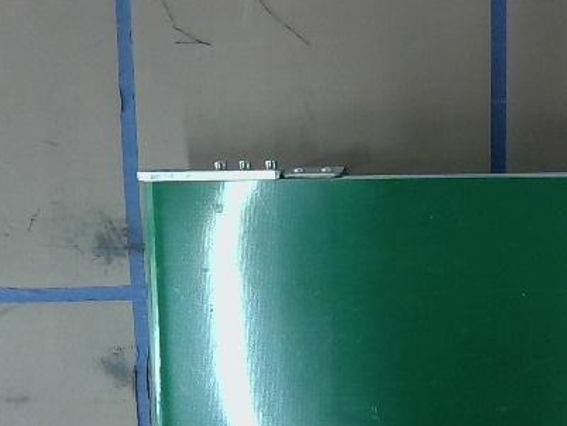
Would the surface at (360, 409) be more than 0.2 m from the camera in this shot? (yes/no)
Yes.
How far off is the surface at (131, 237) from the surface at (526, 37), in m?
About 0.291 m.
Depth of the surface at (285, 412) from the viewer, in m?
About 0.375 m.
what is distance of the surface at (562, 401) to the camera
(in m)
About 0.354 m.
